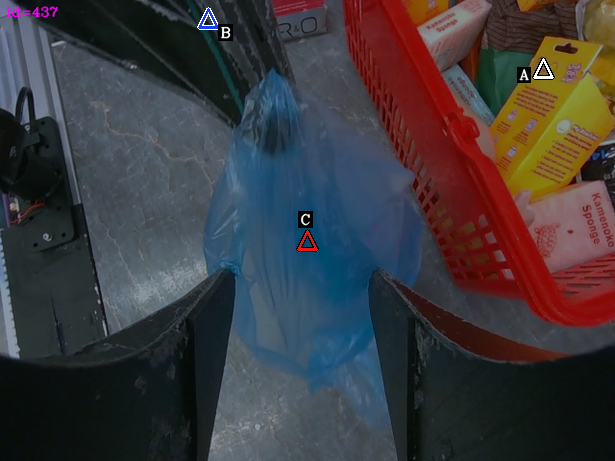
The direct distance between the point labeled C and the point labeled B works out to 7.0 cm.
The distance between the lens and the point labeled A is 35.9 cm.
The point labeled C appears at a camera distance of 12.6 cm.
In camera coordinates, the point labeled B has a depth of 8.5 cm.
